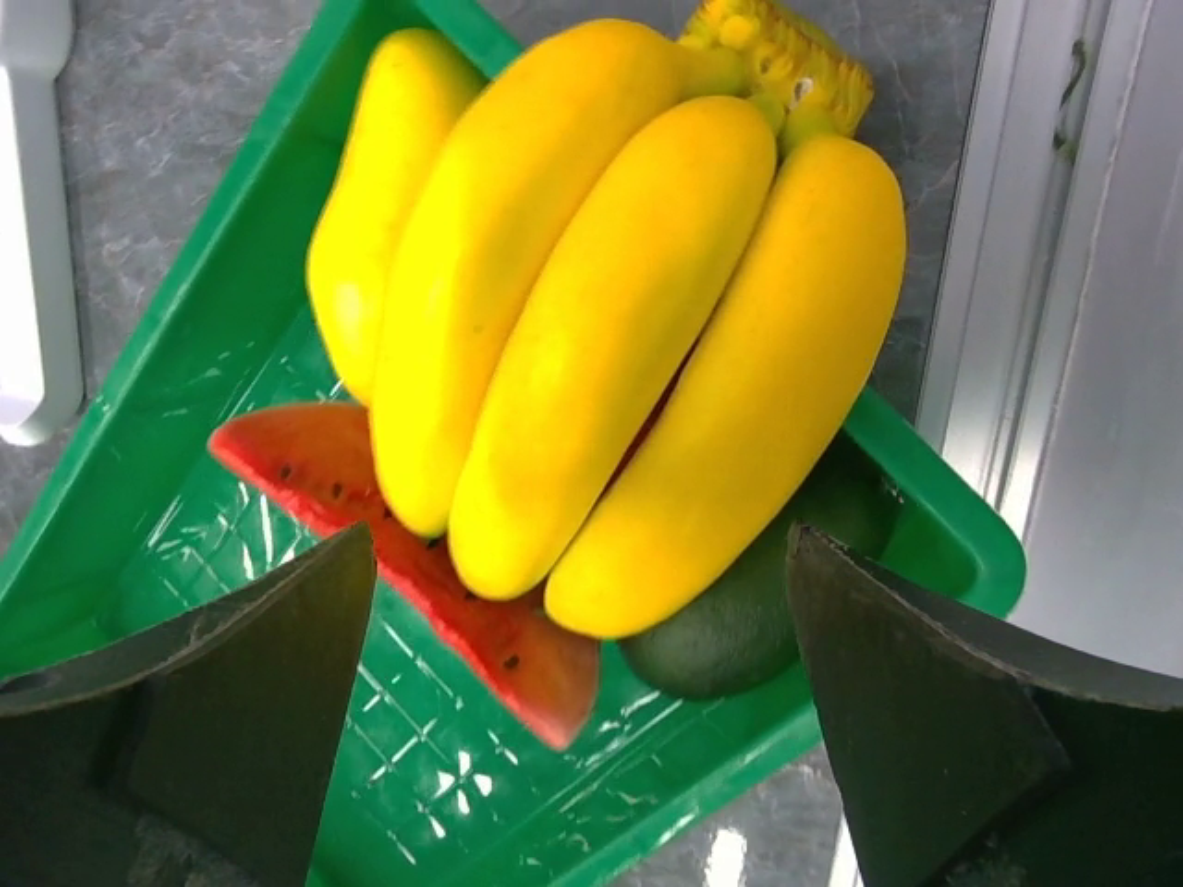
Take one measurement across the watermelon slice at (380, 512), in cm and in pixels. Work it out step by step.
Real size: about 14.5 cm
Edge pixels: (262, 410), (594, 697)
Size in pixels = sqrt((594 - 262)^2 + (697 - 410)^2) = 439 px
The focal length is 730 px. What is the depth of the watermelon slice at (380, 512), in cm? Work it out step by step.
Distance = focal length * real size / size in pixels = 730 * 14.5 / 439 = 24.1 cm
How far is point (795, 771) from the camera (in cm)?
27.3
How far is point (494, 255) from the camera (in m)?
0.161
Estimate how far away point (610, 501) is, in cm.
17.6
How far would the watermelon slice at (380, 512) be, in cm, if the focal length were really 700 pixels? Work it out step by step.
Distance = focal length * real size / size in pixels = 700 * 14.5 / 439 = 23.1 cm
